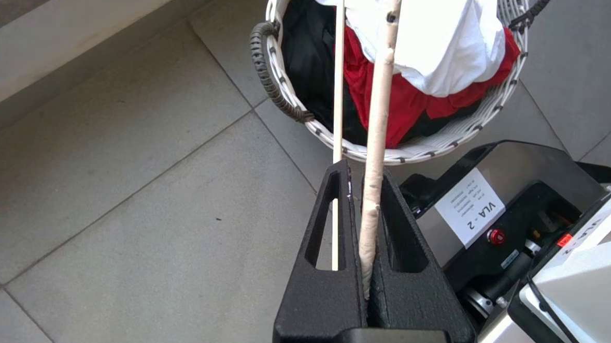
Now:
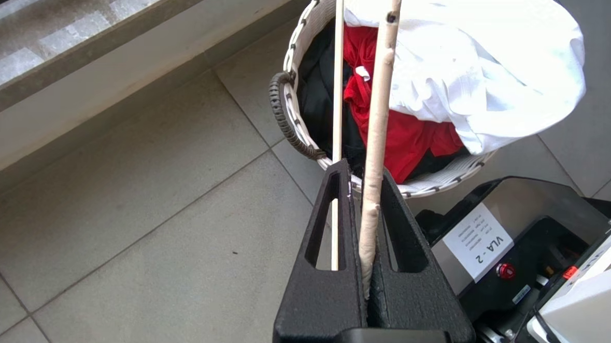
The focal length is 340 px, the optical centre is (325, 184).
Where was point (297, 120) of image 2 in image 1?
[282, 78]
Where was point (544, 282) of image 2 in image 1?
[531, 246]
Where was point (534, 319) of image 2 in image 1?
[526, 287]
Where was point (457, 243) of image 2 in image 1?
[449, 210]
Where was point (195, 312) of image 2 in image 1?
[179, 280]
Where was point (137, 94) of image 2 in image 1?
[101, 46]
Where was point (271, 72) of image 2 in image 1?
[252, 23]
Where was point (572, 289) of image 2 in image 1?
[570, 259]
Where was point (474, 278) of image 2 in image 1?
[465, 244]
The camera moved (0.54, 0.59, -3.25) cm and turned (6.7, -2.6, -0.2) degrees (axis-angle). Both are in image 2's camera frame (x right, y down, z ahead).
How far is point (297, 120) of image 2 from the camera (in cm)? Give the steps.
Match in image 1: (282, 78)
Lens distortion: small
Corrected for the turn = (282, 78) rotated by (-6.7, 2.6, 0.2) degrees = (299, 121)
Parallax in x = 299 - 297 = 2 px, too small to triangulate
Estimated depth ≈ 47.4 cm
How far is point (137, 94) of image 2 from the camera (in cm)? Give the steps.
Match in image 1: (101, 46)
Lens distortion: small
Corrected for the turn = (101, 46) rotated by (-6.7, 2.6, 0.2) degrees = (131, 93)
Parallax in x = 131 - 137 = -6 px, too small to triangulate
Estimated depth ≈ 68.9 cm
